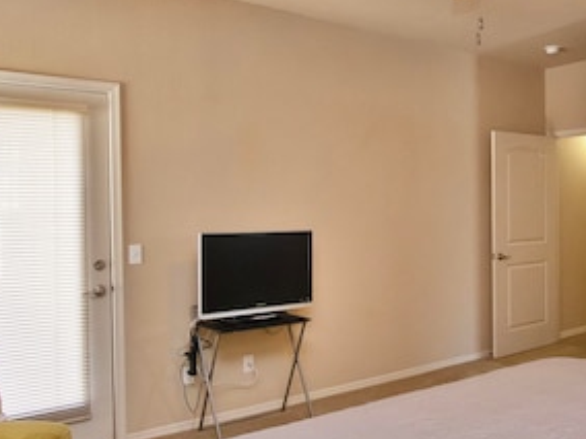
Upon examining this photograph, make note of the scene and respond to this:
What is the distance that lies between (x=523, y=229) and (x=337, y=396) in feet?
7.17

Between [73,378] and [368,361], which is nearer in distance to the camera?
[73,378]

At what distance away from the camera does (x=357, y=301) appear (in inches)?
178

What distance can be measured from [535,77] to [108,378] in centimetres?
424

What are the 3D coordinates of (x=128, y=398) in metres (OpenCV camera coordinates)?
(-0.89, 1.02, 3.77)

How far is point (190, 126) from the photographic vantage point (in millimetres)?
3901

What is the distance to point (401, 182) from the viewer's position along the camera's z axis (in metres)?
4.70

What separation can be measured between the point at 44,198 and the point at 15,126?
0.39 metres

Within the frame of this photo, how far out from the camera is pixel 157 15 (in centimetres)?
379

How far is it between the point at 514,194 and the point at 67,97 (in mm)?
3480

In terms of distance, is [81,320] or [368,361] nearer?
[81,320]

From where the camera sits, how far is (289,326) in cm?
408

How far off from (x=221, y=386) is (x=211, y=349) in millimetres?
270

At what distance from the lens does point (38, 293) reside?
3523 mm

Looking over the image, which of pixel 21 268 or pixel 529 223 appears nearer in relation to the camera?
pixel 21 268

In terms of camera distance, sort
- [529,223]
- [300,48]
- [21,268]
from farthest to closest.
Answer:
[529,223], [300,48], [21,268]

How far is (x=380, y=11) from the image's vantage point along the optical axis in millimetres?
4040

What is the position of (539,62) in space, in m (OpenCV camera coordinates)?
(2.18, -1.39, 5.24)

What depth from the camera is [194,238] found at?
12.9 ft

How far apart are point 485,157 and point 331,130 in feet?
5.07

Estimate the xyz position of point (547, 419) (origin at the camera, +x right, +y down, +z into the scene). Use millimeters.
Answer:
(804, 631, 1871)

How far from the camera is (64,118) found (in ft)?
11.7

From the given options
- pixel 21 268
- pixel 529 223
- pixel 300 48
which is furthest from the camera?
pixel 529 223
